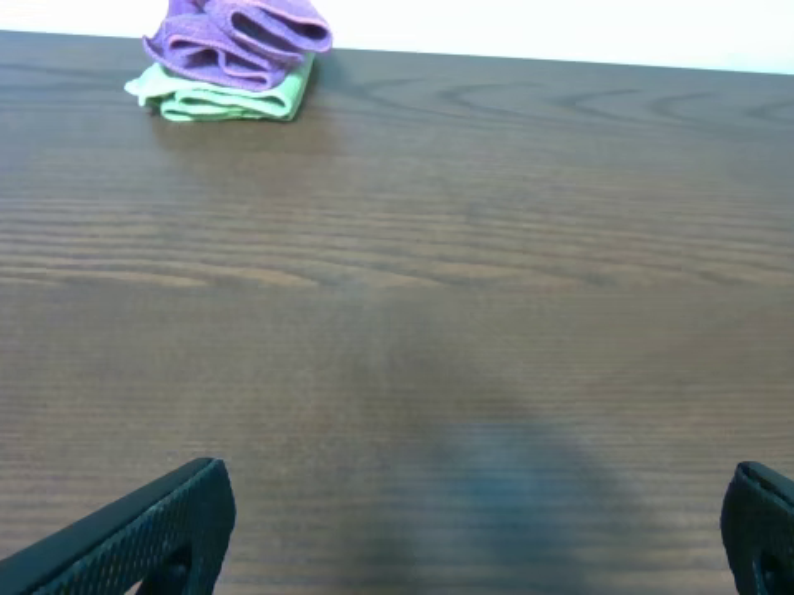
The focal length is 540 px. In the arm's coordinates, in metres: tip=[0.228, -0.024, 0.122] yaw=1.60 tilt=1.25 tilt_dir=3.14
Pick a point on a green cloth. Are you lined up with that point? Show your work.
Green cloth: pixel (189, 99)
Going straight down, the gripper lands: below the image
Error right in the image ≈ -0.213 m
Error up in the image ≈ 0.360 m
Image right, in the arm's axes = (cos(yaw), sin(yaw)) = (cos(1.60), sin(1.60)) = (-0.029, 1.000)
Image up, in the arm's axes = (-sin(yaw), cos(yaw)) = (-1.000, -0.029)
Move = error right * image right + error up * image up = -0.213 * (-0.029, 1.000) + 0.360 * (-1.000, -0.029) = (-0.354, -0.223) m
New position = tip + move = (0.228, -0.024) + (-0.354, -0.223) = (-0.126, -0.247) m
Distance to move = sqrt((-0.354)^2 + (-0.223)^2) = 0.418 m
Lined up (within 0.02 m)? 0.418 >= 0.02, so no
